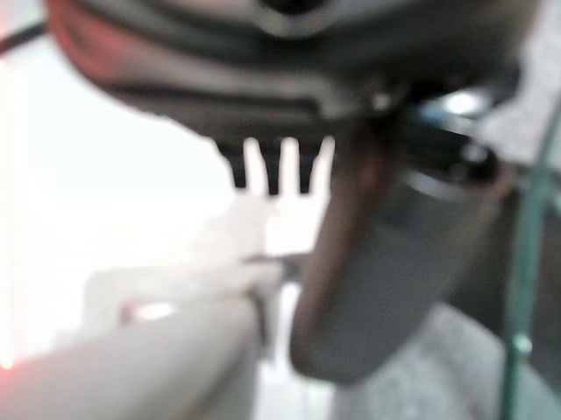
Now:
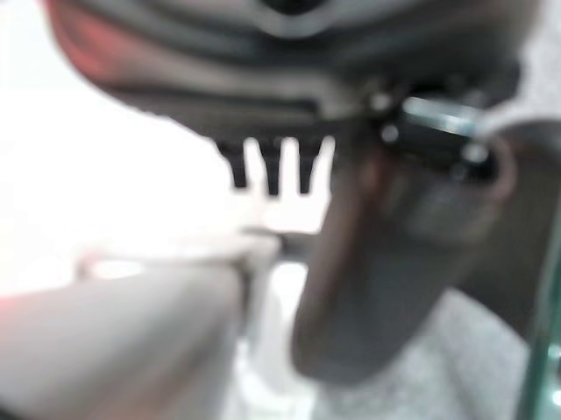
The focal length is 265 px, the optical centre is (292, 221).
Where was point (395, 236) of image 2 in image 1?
on the gripper
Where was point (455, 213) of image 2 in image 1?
on the gripper
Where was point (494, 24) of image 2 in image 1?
on the gripper
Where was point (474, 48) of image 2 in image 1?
on the gripper
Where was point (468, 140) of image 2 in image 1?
on the gripper
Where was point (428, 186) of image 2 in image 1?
on the gripper
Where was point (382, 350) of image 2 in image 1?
on the gripper
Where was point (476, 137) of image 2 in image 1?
on the gripper
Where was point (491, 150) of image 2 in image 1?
on the gripper
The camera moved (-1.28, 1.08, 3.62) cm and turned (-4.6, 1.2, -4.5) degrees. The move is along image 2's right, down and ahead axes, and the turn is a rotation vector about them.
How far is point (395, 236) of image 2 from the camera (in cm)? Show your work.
Same point in image 1: it moves with the camera, so can't triangulate
Depth by eye ~ 5.0 cm
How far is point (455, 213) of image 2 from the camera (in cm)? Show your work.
Same point in image 1: it moves with the camera, so can't triangulate
Depth by eye ~ 4.4 cm
